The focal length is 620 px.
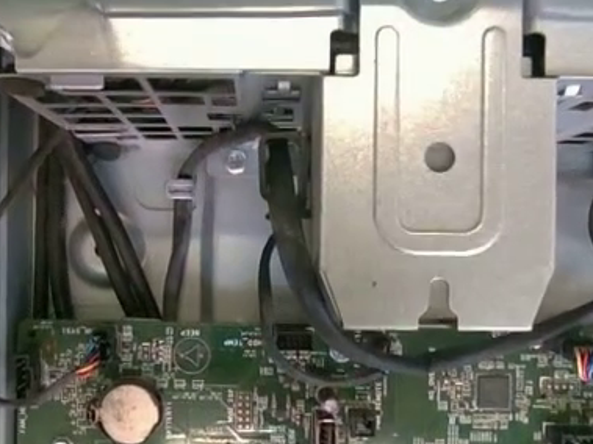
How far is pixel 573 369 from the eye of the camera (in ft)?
0.71

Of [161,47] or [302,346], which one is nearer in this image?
[161,47]

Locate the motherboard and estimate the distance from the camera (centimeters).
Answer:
(462, 435), 21.3 centimeters

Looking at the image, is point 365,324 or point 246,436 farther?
point 246,436

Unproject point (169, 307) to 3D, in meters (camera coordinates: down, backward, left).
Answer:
(0.030, -0.216, 0.045)

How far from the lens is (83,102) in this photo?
0.521ft

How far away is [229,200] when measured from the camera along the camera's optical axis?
8.81 inches

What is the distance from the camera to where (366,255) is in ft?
0.42

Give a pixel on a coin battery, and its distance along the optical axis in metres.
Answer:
(129, 413), 0.199 metres

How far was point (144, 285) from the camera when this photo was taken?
0.22m

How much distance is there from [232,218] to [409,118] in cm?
10.5

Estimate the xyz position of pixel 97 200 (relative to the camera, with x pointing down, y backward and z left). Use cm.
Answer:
(-0.7, -21.3, 7.0)

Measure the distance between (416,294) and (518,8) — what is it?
0.06 metres

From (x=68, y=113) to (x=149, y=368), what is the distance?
0.09 meters

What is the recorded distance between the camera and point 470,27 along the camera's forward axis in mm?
133

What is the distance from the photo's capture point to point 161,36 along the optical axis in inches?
5.14

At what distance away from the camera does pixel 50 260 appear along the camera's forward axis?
0.22 metres

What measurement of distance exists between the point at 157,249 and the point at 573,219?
151 millimetres

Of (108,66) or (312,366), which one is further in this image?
(312,366)
